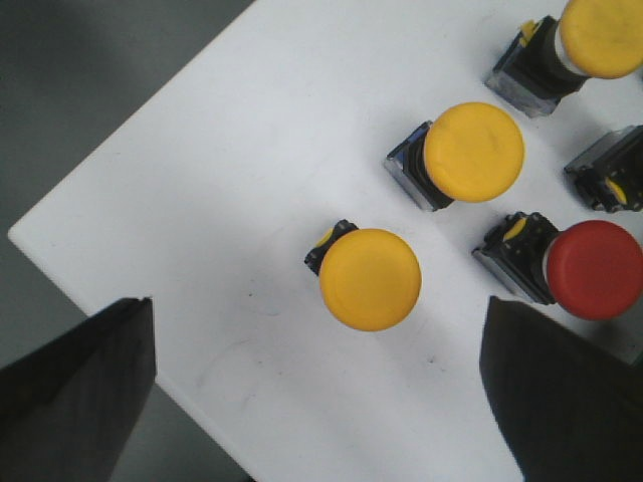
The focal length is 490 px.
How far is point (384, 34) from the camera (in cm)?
25.9
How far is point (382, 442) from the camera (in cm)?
25.8
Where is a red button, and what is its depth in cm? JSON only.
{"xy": [595, 261], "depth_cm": 18.9}
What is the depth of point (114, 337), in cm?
8.5
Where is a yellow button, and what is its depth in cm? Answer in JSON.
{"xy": [369, 275], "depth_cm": 18.2}
